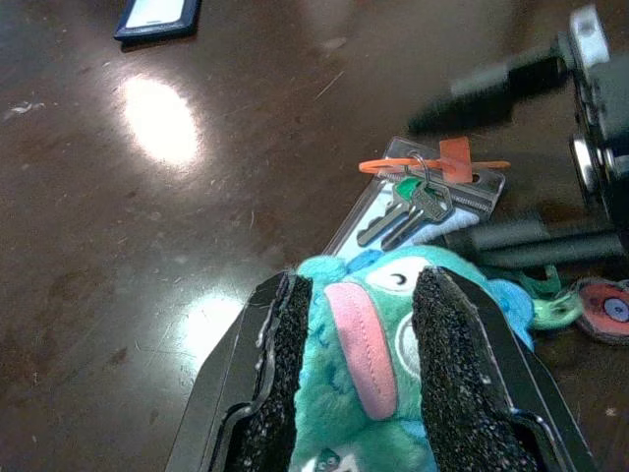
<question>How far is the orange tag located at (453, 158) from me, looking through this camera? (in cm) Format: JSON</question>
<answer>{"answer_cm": 20.6}</answer>
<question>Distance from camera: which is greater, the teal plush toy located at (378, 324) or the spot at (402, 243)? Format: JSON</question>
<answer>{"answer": "spot at (402, 243)"}</answer>
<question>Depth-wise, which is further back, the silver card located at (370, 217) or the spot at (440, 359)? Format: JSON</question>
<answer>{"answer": "silver card located at (370, 217)"}</answer>
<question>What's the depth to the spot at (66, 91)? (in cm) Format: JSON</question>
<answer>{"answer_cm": 32.8}</answer>
